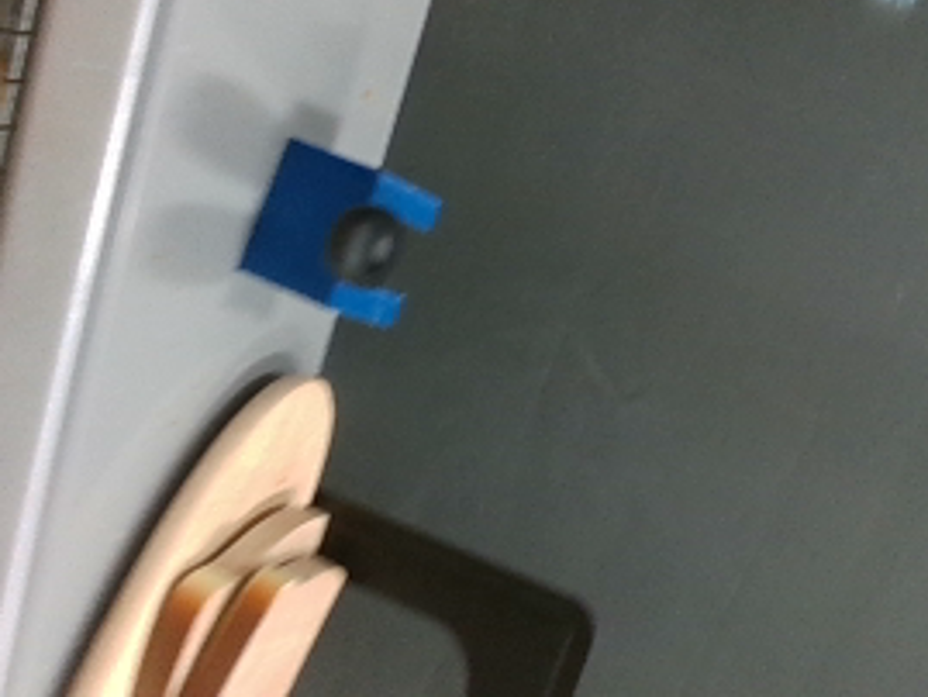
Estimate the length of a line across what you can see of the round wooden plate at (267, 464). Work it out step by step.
Actual span ≈ 13.4 cm
Edges: (80, 666), (329, 398)
Apparent span = sqrt((329 - 80)^2 + (666 - 398)^2) = 366 px
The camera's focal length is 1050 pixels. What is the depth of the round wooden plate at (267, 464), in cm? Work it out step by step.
Distance = focal length * actual span / apparent span = 1050 * 13.4 / 366 = 38.4 cm
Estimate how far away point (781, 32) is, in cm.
55.6
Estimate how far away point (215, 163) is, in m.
0.32
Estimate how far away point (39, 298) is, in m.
0.28
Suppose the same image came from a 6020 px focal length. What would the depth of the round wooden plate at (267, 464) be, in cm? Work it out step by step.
Distance = focal length * actual span / apparent span = 6020 * 13.4 / 366 = 220.4 cm
